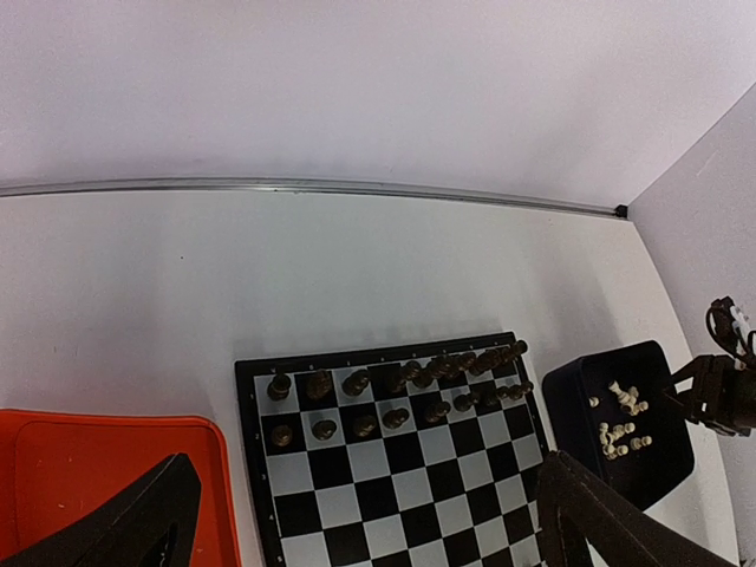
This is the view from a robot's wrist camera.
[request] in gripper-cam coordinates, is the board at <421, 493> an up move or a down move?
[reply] down
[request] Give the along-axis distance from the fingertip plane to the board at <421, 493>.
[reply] 130 mm
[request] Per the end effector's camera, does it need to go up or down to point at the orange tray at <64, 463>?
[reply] down
